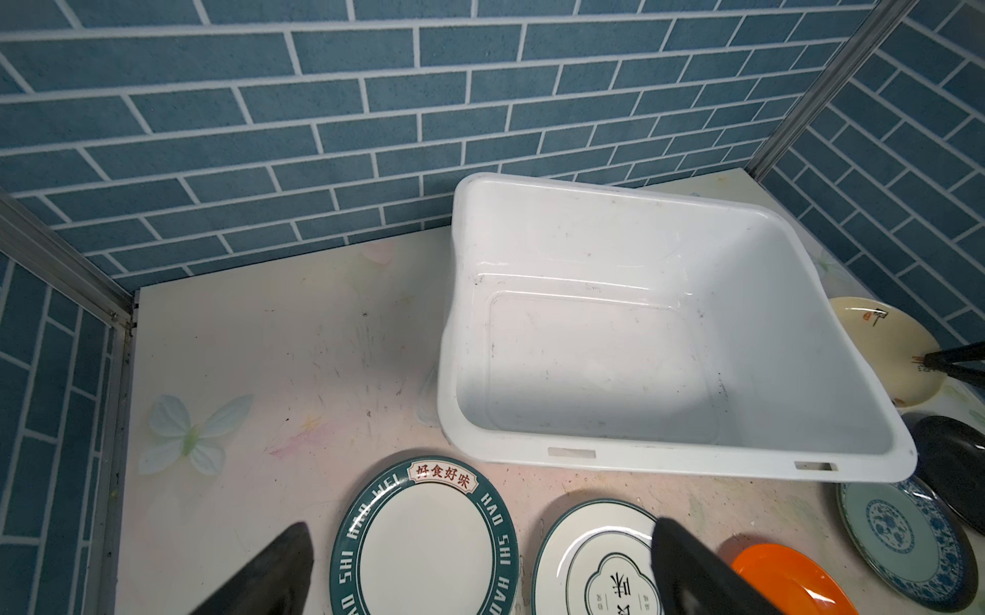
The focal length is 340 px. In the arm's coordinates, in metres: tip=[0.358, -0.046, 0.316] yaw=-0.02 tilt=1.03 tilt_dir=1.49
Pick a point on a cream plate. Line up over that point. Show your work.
Cream plate: pixel (426, 541)
Going straight down, the gripper lands at: (443, 559)
Error right in the picture ≈ -0.019 m
Error up in the picture ≈ 0.015 m
Picture right, in the arm's axes = (cos(yaw), sin(yaw)) = (cos(-0.02), sin(-0.02)) = (1.000, -0.020)
Picture up, in the arm's axes = (-sin(yaw), cos(yaw)) = (0.020, 1.000)
Move = error right · picture right + error up · picture up = -0.019 · (1.000, -0.020) + 0.015 · (0.020, 1.000) = (-0.019, 0.015) m
Target = tip + move = (0.358, -0.046) + (-0.019, 0.015) = (0.339, -0.031) m
Distance to move = √((-0.019)² + 0.015²) = 0.024 m
Already lined up (within 0.02 m)? 0.024 ≥ 0.02, so no
